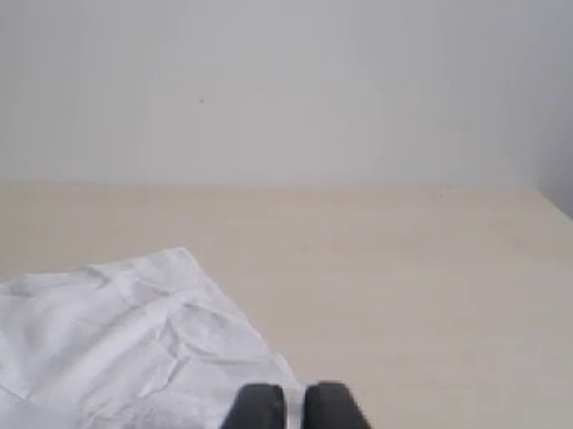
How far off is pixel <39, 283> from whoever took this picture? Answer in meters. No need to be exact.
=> 0.55 m
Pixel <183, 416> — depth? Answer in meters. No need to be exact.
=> 0.44 m
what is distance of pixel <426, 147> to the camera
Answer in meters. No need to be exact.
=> 0.75 m
